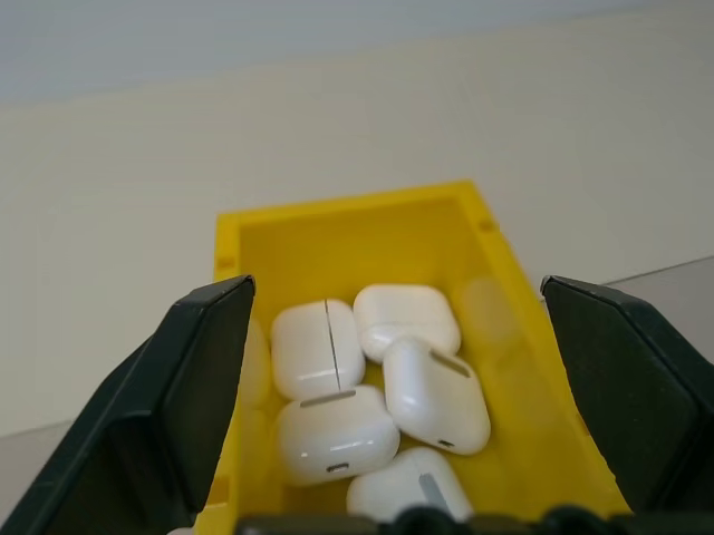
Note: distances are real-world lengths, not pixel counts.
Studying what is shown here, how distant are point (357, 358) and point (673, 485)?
13.7cm

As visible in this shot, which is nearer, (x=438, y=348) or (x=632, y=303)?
(x=632, y=303)

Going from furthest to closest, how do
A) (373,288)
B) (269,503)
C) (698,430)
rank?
(373,288)
(269,503)
(698,430)

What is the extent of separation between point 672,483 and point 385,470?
116 millimetres

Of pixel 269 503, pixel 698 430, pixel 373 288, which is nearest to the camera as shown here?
pixel 698 430

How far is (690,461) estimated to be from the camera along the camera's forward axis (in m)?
0.06

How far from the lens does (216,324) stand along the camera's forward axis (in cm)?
7.6

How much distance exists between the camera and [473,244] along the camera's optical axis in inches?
7.40

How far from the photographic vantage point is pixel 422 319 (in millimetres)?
202

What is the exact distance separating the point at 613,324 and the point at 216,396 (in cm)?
7.0

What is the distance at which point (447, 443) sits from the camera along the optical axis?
0.18 meters

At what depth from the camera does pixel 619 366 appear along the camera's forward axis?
7.5 cm

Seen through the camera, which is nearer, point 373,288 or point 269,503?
point 269,503

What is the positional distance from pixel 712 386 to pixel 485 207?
0.14 metres

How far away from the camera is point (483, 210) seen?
19.4 cm

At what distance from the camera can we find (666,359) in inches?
2.56

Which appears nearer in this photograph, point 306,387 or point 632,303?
point 632,303

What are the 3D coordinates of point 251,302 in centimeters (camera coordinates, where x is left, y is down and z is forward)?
(2.4, 0.8, 10.0)

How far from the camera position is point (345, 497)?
0.17m

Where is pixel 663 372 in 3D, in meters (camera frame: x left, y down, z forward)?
(-0.045, 0.015, 0.065)

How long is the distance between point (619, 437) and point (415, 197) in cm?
13.6

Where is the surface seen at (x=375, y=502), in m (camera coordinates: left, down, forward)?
(-0.006, 0.085, 0.158)

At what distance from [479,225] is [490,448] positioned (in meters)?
0.10
